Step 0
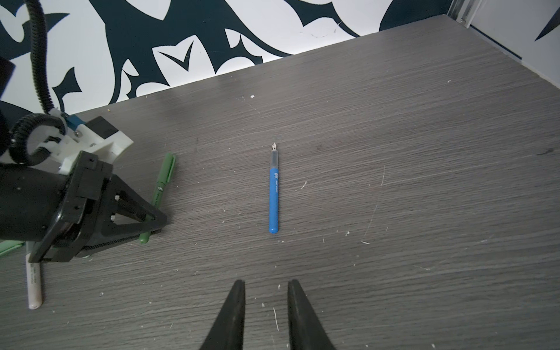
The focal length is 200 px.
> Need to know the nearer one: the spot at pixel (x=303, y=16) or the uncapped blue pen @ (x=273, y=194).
The uncapped blue pen @ (x=273, y=194).
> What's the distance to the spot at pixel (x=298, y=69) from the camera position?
397 millimeters.
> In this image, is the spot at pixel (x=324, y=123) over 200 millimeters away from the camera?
Yes.
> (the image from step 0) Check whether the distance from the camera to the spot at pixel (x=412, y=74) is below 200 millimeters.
No.
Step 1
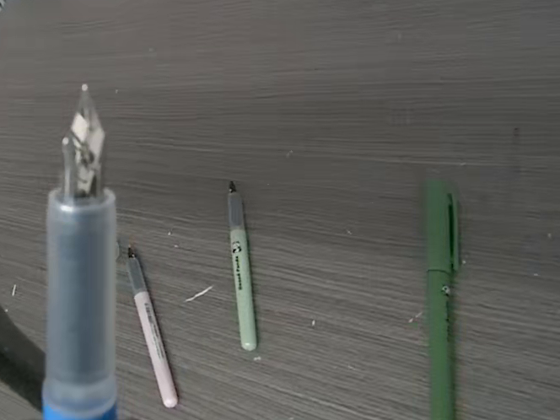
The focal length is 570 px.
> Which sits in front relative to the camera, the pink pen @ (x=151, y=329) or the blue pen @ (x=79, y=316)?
The blue pen.
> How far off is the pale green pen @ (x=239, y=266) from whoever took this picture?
430 millimeters.
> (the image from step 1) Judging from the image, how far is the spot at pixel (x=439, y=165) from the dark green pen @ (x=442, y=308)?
94 millimeters.
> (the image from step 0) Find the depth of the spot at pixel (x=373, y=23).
427 millimeters.
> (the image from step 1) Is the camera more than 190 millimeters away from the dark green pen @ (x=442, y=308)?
Yes.
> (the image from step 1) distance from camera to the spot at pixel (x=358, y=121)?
464 millimeters.
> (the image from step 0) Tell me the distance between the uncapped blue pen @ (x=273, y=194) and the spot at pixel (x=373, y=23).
443 millimeters.
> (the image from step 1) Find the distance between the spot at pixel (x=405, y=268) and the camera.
411 millimeters.
